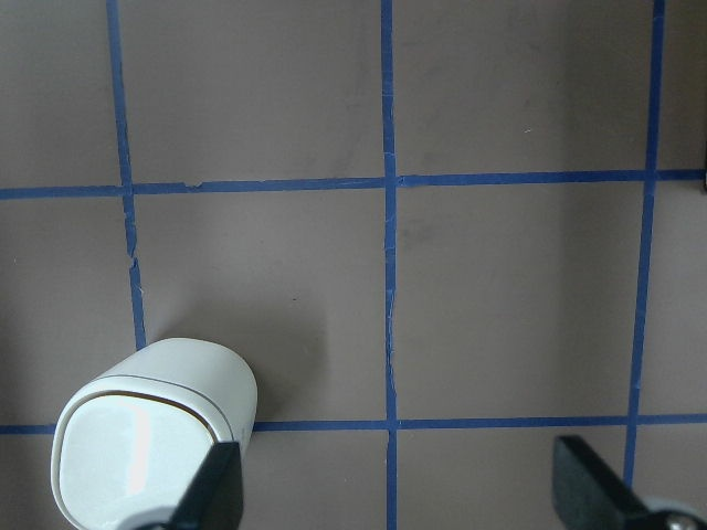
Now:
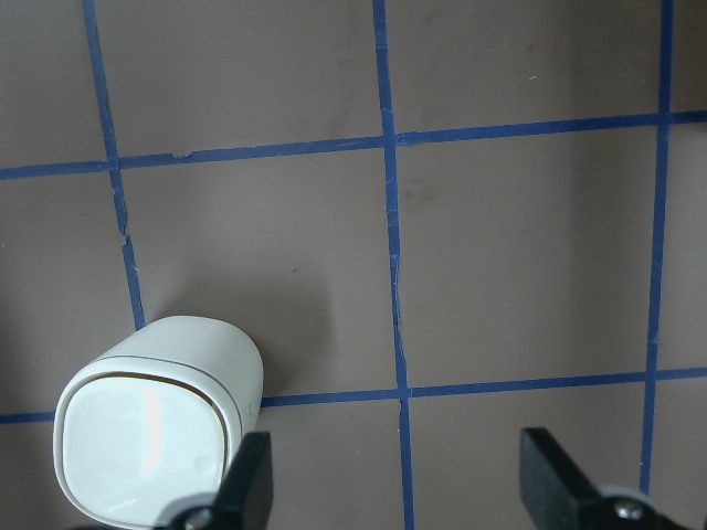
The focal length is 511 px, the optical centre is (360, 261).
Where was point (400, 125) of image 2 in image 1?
[401, 168]
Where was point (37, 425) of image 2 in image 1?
[34, 438]
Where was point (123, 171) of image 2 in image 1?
[136, 197]
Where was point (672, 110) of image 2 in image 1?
[658, 168]
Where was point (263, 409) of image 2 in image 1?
[255, 433]
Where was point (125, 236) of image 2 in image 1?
[133, 259]
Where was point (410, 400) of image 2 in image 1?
[398, 431]
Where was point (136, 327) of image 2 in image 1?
[137, 346]
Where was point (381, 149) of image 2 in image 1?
[382, 189]
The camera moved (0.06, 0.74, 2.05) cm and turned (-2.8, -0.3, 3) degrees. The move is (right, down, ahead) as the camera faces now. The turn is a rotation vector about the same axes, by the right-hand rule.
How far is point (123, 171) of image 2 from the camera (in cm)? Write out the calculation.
In image 1: (136, 197)
Lens distortion: small
With the camera's turn undone = (136, 197) rotated by (2.8, 0.3, -3) degrees = (134, 183)
Disparity in y = 183 - 171 = 12 px
Pixels from centre = 183 - 261 = -78 px
Depth = (focal length × move down - pixels from centre × move ahead) / disparity = (511 × 0.74 - (-78) × 2.05) / 12 = (378.14 - (-159.9)) / 12 = 538.04 / 12 = 44.8 cm
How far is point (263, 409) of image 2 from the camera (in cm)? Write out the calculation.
In image 1: (255, 433)
Lens distortion: small
With the camera's turn undone = (255, 433) rotated by (2.8, 0.3, -3) degrees = (268, 411)
Disparity in x = 268 - 263 = 5 px, too small to triangulate
Depth ≈ 50.0 cm
